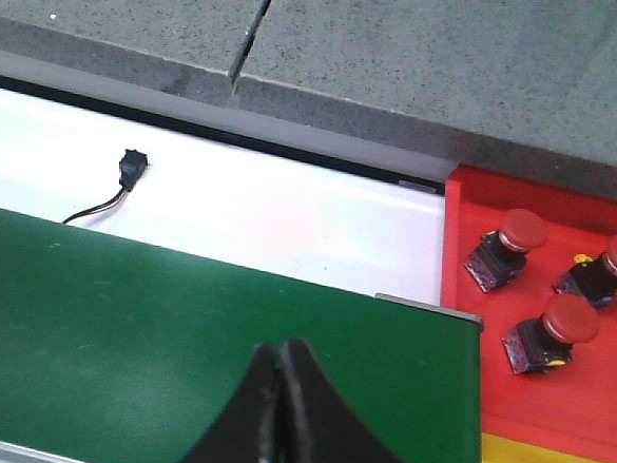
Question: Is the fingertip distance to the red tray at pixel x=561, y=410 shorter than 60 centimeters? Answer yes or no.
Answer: yes

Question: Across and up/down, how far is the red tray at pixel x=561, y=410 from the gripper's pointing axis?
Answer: right by 21.9 centimeters, then down by 19.4 centimeters

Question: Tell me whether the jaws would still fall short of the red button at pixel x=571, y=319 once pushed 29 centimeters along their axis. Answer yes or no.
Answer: no

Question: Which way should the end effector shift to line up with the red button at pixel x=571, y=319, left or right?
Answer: right

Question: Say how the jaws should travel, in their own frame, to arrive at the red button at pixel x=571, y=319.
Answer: right by 20.5 centimeters, then down by 10.8 centimeters, then forward by 22.1 centimeters

